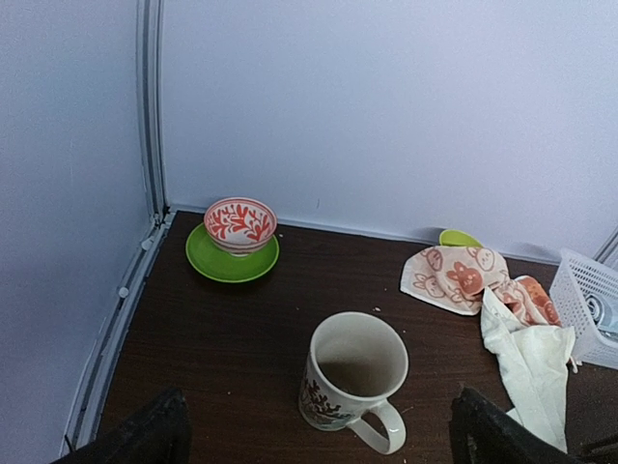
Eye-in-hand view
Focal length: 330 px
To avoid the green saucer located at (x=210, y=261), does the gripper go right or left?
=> right
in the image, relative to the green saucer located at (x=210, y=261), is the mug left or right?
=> right
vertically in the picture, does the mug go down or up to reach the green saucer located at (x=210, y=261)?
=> up
